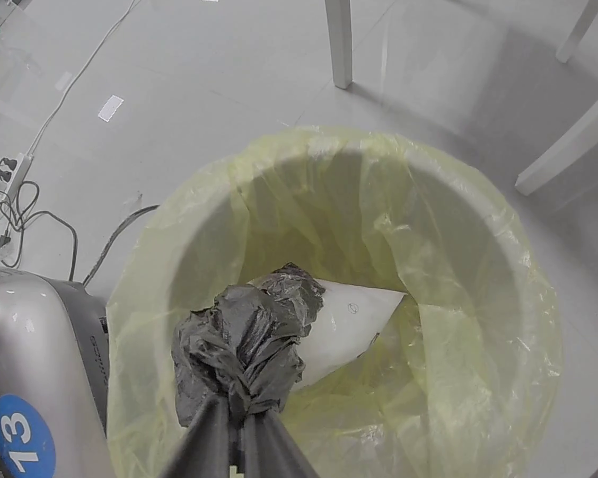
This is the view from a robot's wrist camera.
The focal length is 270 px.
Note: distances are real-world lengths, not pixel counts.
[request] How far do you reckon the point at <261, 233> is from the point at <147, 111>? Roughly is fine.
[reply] 52 centimetres.
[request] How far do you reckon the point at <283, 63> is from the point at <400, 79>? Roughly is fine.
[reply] 22 centimetres.
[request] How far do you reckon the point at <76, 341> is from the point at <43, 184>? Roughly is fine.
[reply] 64 centimetres.
